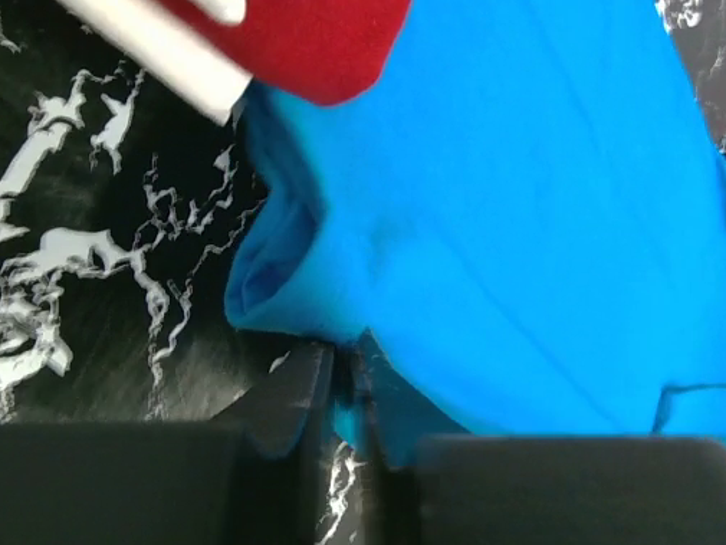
(1) Which is farther away in this picture, the surface at (631, 10) or the surface at (112, 166)? Use a full sentence.
Solution: From the camera's viewpoint, the farther of the surface at (631, 10) and the surface at (112, 166) is the surface at (631, 10).
(2) If I'm looking through this camera, how far away is the surface at (281, 167), in cm? Use a full sentence.
Solution: Judging by eye, the surface at (281, 167) is 18.9 cm from the camera.
(3) For this photo, is the surface at (572, 66) or the surface at (95, 95) closer to the camera? Use a full sentence.
Solution: In the comparison between the surface at (572, 66) and the surface at (95, 95), the closer to the camera is the surface at (95, 95).
(4) Where along the depth axis is the surface at (442, 237), counting from the camera, in cm? Use a full sentence.
Solution: The image puts the surface at (442, 237) at a depth of 25.4 cm.
(5) depth of the surface at (7, 269)
Report lengths in cm. Use a full sentence.
Solution: The surface at (7, 269) lies at roughly 15.1 cm from the camera.
